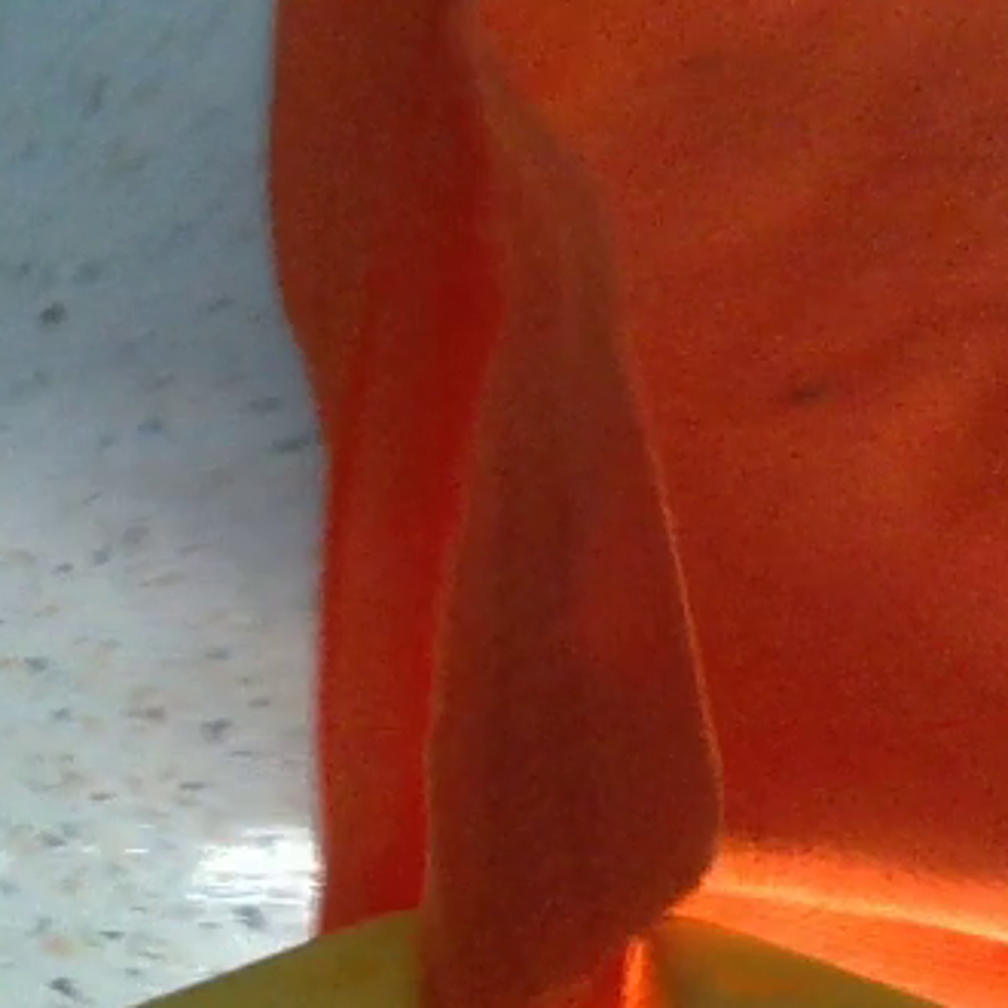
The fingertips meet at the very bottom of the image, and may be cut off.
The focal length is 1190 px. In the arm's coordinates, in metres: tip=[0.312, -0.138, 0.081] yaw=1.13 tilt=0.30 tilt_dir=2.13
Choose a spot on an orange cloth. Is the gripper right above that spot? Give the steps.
Orange cloth: pixel (890, 270)
Going straight down, the gripper lands at: (544, 978)
Gap right in the image ~ 0.054 m
Gap up in the image ~ 0.054 m
Image right, in the arm's axes = (cos(yaw), sin(yaw)) = (cos(1.13), sin(1.13)) = (0.427, 0.904)
Image up, in the arm's axes = (-sin(yaw), cos(yaw)) = (-0.904, 0.427)
Move = gap right * image right + gap up * image up = 0.054 * (0.427, 0.904) + 0.054 * (-0.904, 0.427) = (-0.026, 0.072) m
Target = tip + move = (0.312, -0.138) + (-0.026, 0.072) = (0.286, -0.066) m
Length of the move = sqrt((-0.026)**2 + 0.072**2) = 0.077 m
Lined up (within 0.02 m)? 0.077 >= 0.02, so no
